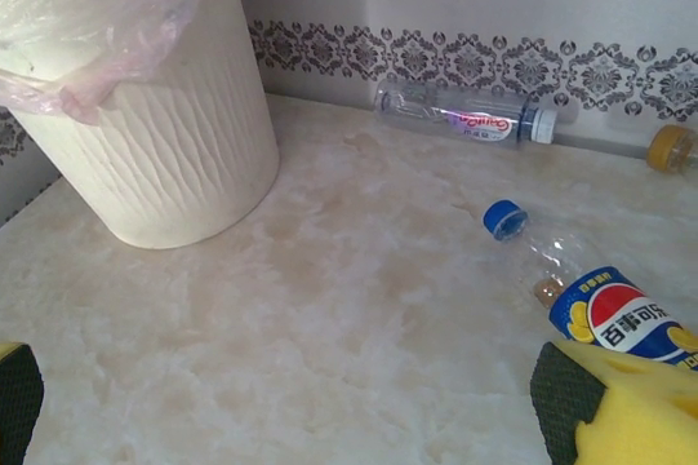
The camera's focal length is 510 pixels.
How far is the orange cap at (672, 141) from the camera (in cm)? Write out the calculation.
True size ~ 4.2 cm
Opposite edges: (672, 124), (672, 173)
Size in the image = 173 - 124 = 49 px
Distance from the camera = focal length * true size / size in the image = 510 * 4.2 / 49 = 43.7 cm
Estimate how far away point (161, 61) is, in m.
0.390
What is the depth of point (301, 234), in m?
0.503
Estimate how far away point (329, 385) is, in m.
0.383
